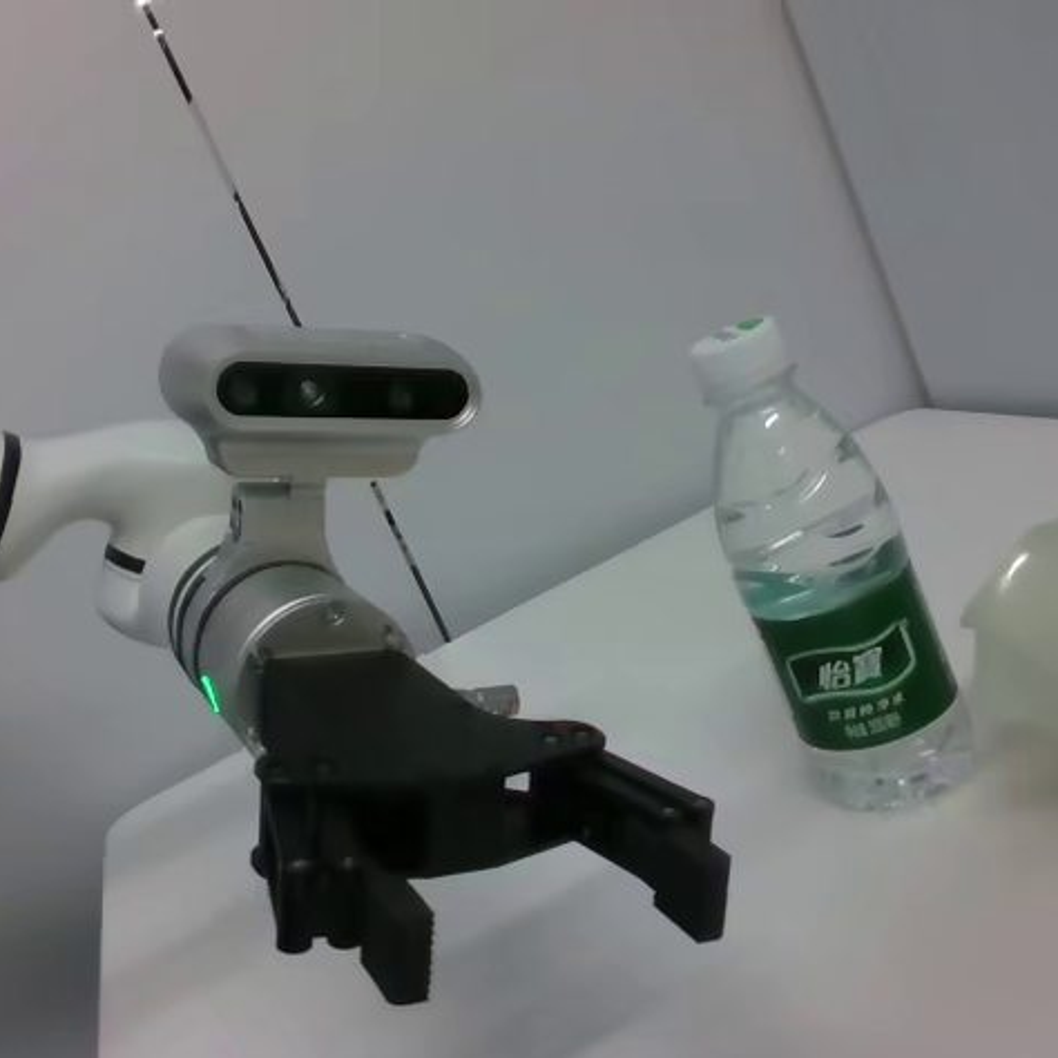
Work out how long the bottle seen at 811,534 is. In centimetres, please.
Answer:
18.0 centimetres, roughly.
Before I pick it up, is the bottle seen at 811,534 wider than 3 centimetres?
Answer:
yes
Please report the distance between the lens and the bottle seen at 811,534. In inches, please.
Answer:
Roughly 18.0 inches.
